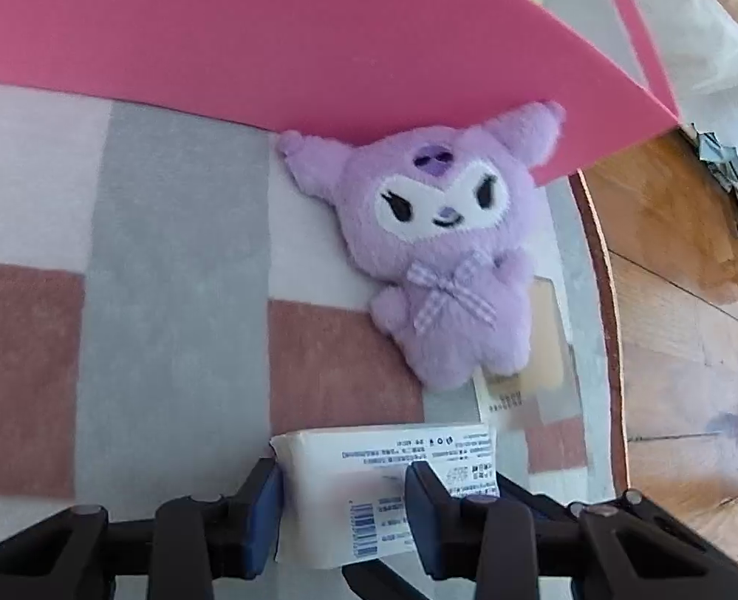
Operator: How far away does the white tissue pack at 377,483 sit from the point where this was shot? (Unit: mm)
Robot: The distance between the lens and the white tissue pack at 377,483 is 149 millimetres.
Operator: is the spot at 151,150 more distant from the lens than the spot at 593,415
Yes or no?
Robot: No
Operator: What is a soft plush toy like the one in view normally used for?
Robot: It is normally used for play, cuddling or decoration.
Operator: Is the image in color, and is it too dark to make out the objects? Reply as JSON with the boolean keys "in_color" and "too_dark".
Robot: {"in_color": true, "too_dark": false}
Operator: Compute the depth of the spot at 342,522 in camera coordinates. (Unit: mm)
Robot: From where the picture was taken, the spot at 342,522 is about 141 millimetres away.
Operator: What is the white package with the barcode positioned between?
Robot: It is between the two black fingers of your gripper.
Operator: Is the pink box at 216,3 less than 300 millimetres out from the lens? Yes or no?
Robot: Yes
